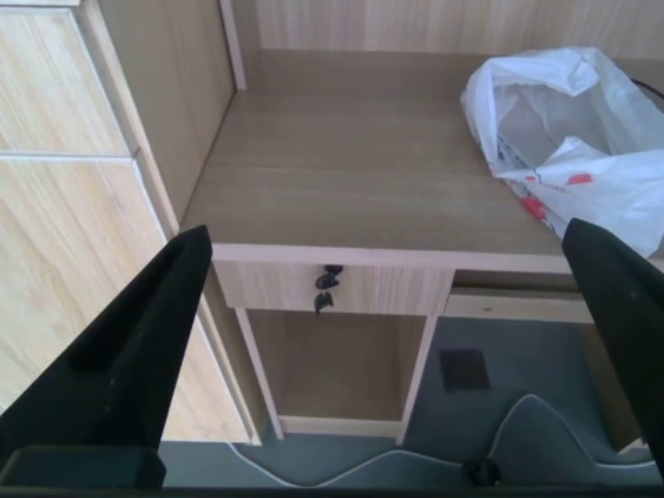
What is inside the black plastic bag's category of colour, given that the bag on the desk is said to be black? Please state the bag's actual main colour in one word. White
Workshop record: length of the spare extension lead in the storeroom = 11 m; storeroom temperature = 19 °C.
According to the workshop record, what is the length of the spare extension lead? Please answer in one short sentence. The spare extension lead is 11 m long.
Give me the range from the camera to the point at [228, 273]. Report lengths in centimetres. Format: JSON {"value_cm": 56.4}
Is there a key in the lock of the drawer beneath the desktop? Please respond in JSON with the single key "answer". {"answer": "yes"}
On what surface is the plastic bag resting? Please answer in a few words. A wooden desktop
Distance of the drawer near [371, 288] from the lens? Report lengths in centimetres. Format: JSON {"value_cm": 57.3}
